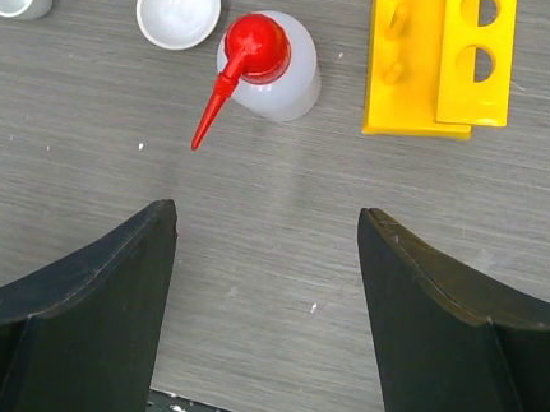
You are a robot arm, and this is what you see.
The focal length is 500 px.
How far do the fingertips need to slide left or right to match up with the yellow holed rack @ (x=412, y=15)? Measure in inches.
right: 3.9 inches
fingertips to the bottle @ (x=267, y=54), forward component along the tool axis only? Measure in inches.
approximately 4.4 inches
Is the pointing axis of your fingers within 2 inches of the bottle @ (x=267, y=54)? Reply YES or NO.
YES
